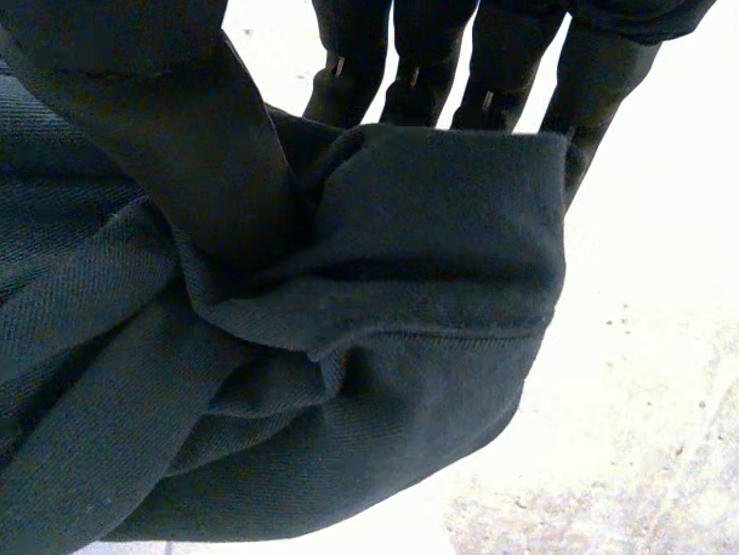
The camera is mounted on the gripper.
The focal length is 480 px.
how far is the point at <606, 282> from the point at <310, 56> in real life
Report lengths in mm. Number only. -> 413
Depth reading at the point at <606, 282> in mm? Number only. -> 565
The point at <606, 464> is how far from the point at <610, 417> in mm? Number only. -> 68
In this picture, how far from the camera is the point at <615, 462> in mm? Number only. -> 625
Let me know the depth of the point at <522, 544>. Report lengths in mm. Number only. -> 624
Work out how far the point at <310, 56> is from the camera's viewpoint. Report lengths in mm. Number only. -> 437
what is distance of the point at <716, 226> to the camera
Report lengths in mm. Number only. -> 586
